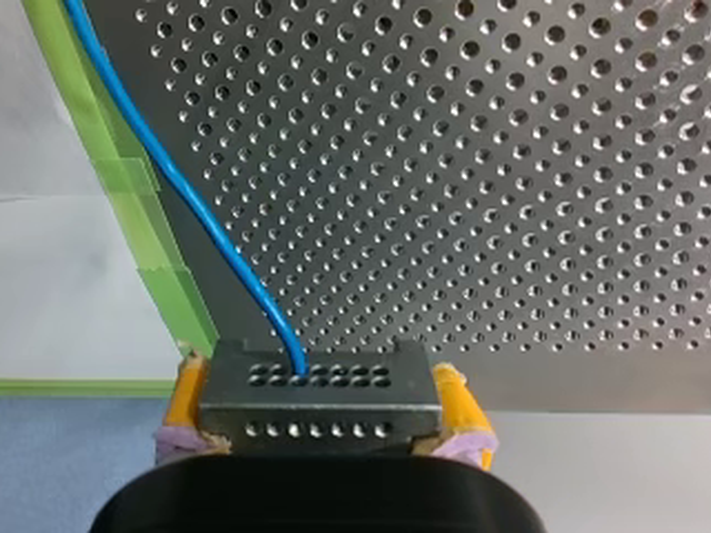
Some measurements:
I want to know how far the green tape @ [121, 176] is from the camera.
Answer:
440 mm
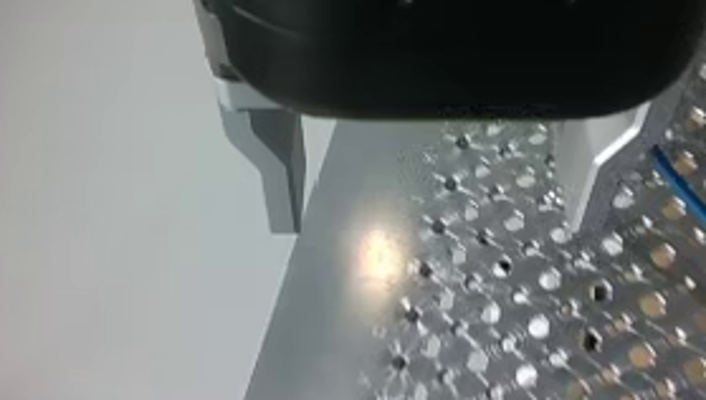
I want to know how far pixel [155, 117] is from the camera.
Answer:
1209 mm
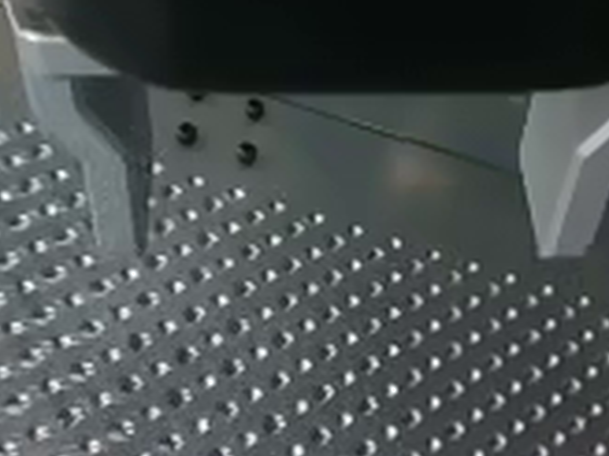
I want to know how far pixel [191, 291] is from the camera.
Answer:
474 mm
